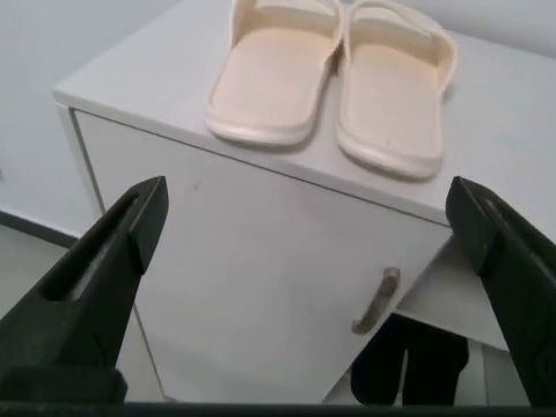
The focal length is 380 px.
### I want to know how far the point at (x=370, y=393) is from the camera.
612 mm

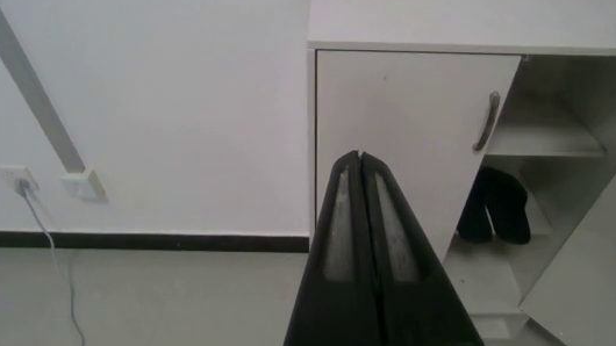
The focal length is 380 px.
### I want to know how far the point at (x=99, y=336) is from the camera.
1036 mm

